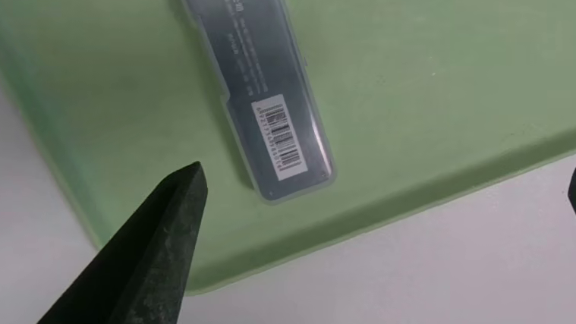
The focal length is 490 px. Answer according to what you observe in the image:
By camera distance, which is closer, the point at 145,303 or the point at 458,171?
the point at 145,303

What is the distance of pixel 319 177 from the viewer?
0.684 feet

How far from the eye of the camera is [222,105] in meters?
0.196

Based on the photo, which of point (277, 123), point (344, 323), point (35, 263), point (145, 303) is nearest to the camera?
point (145, 303)

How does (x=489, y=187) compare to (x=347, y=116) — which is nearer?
(x=347, y=116)

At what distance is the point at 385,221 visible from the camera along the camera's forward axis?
227mm

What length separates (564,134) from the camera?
0.234 meters

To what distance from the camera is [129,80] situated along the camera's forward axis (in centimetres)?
20.4

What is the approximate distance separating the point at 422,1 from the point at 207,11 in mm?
90

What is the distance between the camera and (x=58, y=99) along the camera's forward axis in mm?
202

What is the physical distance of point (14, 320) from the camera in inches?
8.99

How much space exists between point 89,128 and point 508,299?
22.9cm

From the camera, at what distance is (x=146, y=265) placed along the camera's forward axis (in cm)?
8.9

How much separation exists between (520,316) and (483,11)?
0.567ft

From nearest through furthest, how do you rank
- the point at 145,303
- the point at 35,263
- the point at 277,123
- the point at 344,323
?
the point at 145,303
the point at 277,123
the point at 35,263
the point at 344,323

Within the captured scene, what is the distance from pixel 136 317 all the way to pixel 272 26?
13.3cm

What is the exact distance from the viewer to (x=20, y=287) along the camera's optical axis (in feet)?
0.737

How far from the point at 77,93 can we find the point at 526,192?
8.40 inches

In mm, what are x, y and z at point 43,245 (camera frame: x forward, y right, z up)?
(221, -103, -36)

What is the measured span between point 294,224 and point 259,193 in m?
0.031

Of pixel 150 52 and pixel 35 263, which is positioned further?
pixel 35 263

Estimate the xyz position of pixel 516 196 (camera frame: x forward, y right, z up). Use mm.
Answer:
(242, 120, -18)

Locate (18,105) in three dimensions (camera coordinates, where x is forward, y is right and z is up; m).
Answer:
(0.204, -0.102, 0.021)
